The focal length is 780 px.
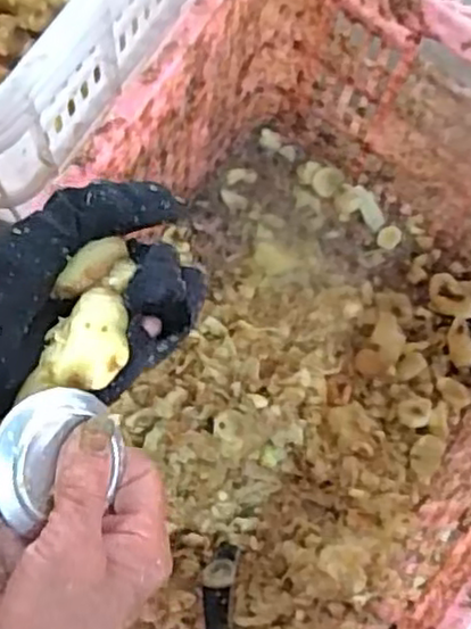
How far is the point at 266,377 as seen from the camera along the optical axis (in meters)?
0.649

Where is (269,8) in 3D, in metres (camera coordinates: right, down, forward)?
(0.024, -0.226, 0.601)

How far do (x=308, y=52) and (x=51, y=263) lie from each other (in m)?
0.377

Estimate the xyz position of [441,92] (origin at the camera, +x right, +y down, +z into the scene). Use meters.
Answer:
(0.146, -0.156, 0.576)

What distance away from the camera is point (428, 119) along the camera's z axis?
1.997 ft

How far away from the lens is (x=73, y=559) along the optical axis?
285mm

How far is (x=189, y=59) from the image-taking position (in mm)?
507

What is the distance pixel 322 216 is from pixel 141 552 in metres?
0.493

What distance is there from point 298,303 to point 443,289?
0.136m

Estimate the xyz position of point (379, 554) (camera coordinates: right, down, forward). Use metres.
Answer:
(0.105, 0.177, 0.564)

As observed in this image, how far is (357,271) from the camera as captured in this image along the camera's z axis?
74.4cm

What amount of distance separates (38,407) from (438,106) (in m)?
0.407

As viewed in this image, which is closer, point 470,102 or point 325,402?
point 470,102

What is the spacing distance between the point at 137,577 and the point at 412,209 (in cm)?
52.3

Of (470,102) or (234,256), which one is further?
(234,256)

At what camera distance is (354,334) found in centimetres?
70.8

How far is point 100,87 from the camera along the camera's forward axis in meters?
0.592

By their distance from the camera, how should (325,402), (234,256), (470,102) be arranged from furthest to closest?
1. (234,256)
2. (325,402)
3. (470,102)

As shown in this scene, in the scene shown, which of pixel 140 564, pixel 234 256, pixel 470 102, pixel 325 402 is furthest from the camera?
pixel 234 256

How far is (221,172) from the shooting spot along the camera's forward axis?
0.758 metres

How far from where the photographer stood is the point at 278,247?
0.739 metres

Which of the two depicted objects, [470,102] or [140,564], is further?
[470,102]

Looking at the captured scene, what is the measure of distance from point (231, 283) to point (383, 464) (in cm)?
21.5
